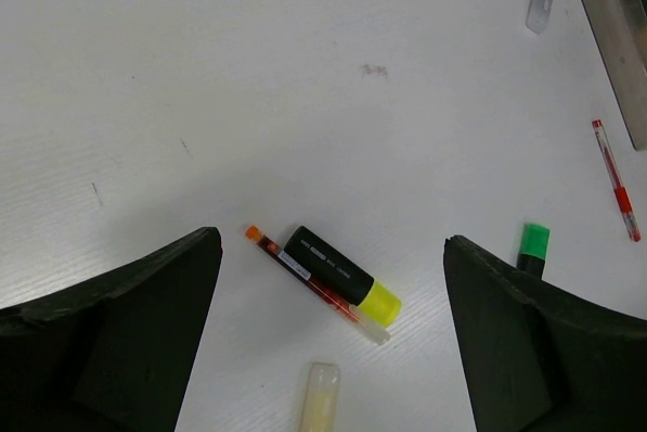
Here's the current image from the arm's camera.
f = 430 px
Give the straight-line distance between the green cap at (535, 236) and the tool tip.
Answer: 33.1 cm.
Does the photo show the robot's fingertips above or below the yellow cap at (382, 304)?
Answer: Above.
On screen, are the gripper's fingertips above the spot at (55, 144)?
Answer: No.
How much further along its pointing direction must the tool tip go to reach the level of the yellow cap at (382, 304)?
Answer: 6.5 cm.
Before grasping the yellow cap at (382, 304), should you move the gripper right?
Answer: Yes.
